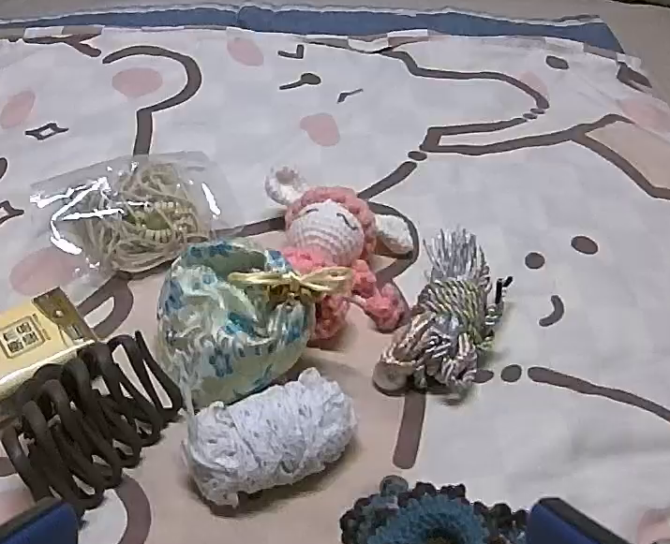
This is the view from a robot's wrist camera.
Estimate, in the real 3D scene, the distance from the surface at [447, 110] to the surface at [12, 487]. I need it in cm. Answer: 43.6 centimeters
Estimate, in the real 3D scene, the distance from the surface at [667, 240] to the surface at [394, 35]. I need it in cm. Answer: 32.5 centimeters
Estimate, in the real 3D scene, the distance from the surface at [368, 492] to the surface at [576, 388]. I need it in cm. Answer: 13.8 centimeters
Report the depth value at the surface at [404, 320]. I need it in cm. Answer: 40.5 centimeters
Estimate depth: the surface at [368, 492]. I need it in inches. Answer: 12.8 inches
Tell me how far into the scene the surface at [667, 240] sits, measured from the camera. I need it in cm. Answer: 47.3 centimeters
